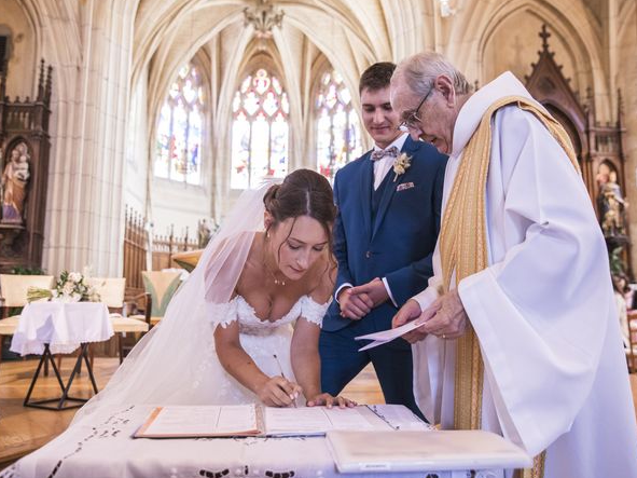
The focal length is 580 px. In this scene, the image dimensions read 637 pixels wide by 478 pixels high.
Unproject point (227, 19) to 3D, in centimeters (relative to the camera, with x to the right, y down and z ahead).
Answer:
(-284, -686, 1824)

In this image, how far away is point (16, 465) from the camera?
1.00 metres

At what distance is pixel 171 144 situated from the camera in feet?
64.9

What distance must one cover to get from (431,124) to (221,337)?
108 cm

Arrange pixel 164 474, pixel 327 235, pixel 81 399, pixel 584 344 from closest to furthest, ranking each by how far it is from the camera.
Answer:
pixel 164 474 < pixel 584 344 < pixel 327 235 < pixel 81 399

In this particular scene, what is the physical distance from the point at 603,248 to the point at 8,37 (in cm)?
1201

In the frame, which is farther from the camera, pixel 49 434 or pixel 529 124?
pixel 49 434

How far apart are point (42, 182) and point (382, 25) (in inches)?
350

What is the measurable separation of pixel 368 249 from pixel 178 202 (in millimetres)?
18099

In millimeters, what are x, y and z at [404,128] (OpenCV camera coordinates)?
(304, -388, 2059)

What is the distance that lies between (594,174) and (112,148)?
10.0 meters

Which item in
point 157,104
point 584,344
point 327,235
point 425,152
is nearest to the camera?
point 584,344

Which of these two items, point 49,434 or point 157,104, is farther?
point 157,104

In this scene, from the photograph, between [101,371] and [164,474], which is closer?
[164,474]

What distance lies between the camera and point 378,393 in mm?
5926

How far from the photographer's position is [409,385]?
2.32m

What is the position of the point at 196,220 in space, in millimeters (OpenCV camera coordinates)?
(-4223, -636, 20226)

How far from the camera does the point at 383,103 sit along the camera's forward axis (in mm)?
2387

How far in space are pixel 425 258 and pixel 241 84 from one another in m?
20.2

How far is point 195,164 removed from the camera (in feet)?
68.0

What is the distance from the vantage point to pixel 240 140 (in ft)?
70.9

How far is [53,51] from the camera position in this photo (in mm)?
10769

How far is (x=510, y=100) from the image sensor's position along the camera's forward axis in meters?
1.74
